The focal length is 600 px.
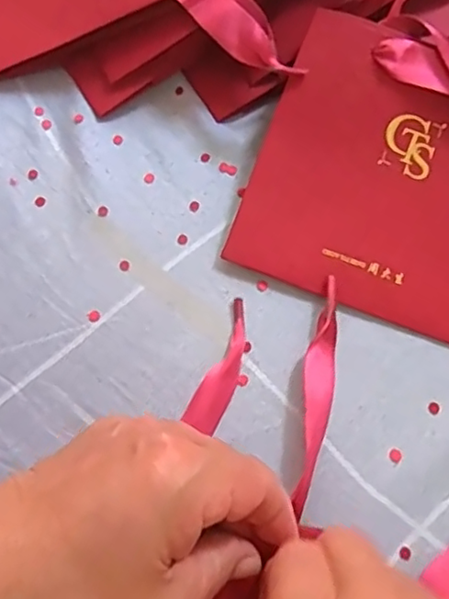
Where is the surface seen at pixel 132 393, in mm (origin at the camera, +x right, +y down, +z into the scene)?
(-44, 44, 290)

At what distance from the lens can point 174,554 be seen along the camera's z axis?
0.20 meters

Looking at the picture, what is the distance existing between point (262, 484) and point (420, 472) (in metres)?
0.10

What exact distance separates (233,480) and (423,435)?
0.13 m

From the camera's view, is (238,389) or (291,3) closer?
(238,389)

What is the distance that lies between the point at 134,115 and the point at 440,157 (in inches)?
6.49

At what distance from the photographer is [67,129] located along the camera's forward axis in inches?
12.79

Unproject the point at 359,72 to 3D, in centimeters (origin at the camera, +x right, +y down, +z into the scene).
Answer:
(6.9, -11.6, 30.6)

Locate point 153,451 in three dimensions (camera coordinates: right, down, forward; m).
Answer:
(-0.023, 0.049, 0.199)

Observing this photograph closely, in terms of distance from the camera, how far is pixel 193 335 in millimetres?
301

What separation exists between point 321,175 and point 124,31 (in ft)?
0.43

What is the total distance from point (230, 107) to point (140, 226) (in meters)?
0.09

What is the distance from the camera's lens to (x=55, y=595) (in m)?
0.18

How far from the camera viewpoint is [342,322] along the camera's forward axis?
1.004ft

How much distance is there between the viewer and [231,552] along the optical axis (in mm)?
232

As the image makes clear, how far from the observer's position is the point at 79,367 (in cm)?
29.0

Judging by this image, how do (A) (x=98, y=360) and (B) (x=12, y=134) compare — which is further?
(B) (x=12, y=134)

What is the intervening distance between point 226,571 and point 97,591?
2.29 inches

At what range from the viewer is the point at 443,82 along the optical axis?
30.5cm

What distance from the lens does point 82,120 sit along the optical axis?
0.33 metres
